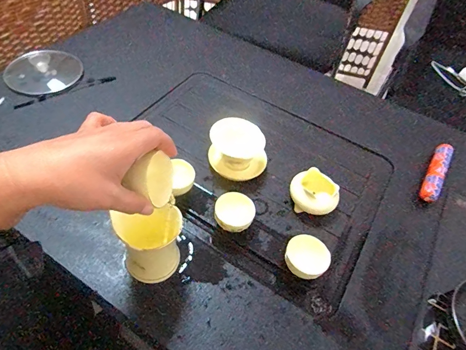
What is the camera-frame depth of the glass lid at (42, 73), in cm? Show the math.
Edge pixels: (3, 79), (83, 65)
Real size across the line of sight ≈ 17.1 cm
Size in the image = √((83 - 3)² + (79 - 65)²) = 81 px
Focal length ≈ 340 px
Depth = focal length · real size / size in the image = 340 · 17.1 / 81 = 71.8 cm
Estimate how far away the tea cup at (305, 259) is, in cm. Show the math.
Edge pixels: (284, 256), (331, 256)
Real size across the line of sight ≈ 6.8 cm
Size in the image = 331 - 284 = 47 px
Depth = focal length · real size / size in the image = 340 · 6.8 / 47 = 49.2 cm
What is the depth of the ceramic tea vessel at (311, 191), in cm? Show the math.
Edge pixels: (289, 191), (339, 191)
Real size across the line of sight ≈ 8.2 cm
Size in the image = 339 - 289 = 50 px
Depth = focal length · real size / size in the image = 340 · 8.2 / 50 = 55.8 cm
